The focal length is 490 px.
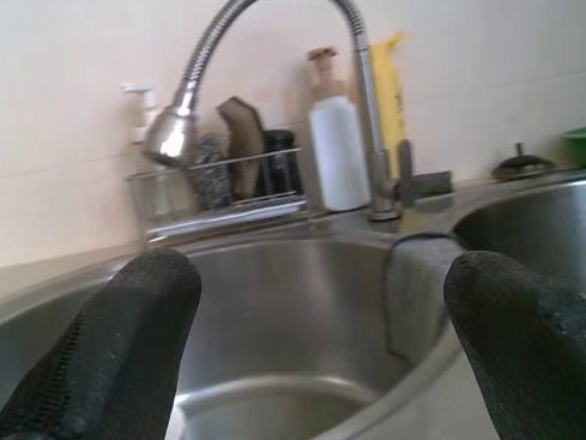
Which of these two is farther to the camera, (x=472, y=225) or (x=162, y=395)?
(x=472, y=225)

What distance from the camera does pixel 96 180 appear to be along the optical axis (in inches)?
23.28

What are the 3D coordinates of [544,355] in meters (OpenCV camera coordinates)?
(0.036, 0.019, 0.069)

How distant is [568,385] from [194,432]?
45.9 cm

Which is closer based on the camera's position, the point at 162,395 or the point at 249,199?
the point at 162,395

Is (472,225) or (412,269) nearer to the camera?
(412,269)

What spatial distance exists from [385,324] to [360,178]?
0.189m

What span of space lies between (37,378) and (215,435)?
1.461ft

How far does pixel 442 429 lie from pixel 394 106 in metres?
0.454

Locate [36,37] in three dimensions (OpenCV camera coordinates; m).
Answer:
(-0.300, -0.212, 0.557)

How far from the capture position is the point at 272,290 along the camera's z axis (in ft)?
1.691

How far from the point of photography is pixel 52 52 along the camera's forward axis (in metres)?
0.561

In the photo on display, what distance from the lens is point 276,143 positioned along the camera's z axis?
22.04 inches

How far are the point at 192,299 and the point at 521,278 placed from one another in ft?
0.204

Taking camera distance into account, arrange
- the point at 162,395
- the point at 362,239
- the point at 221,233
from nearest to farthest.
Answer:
the point at 162,395
the point at 362,239
the point at 221,233

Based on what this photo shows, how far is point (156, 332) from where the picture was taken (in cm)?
7.7

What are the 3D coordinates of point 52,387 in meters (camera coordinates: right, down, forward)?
(-0.029, 0.020, 0.058)

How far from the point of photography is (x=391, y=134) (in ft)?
1.882

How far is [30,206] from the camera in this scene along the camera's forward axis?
591 mm

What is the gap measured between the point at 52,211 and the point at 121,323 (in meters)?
0.594

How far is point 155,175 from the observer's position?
558 mm

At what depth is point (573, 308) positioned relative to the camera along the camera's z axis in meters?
0.070

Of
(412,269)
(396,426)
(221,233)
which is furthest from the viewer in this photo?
(221,233)
